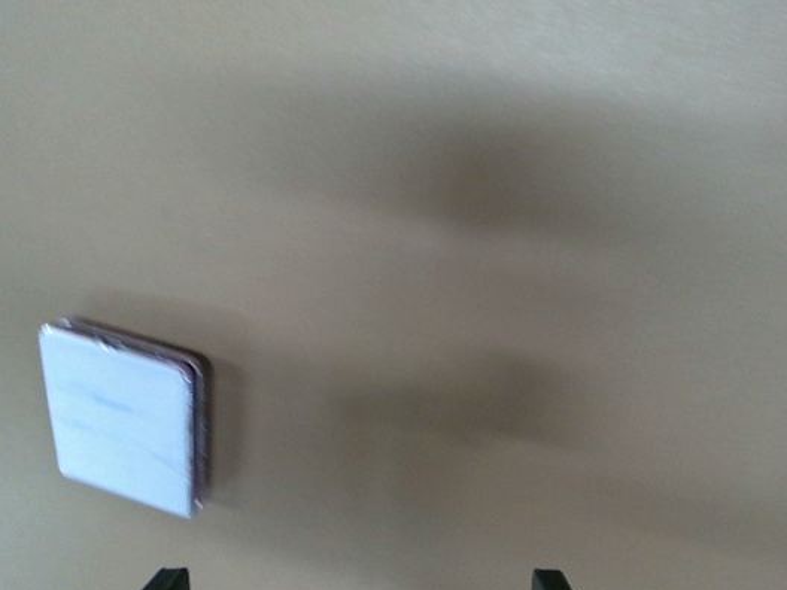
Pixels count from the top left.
would the white-lavender phone be more than 100 mm across
(A) Yes
(B) No
Answer: B
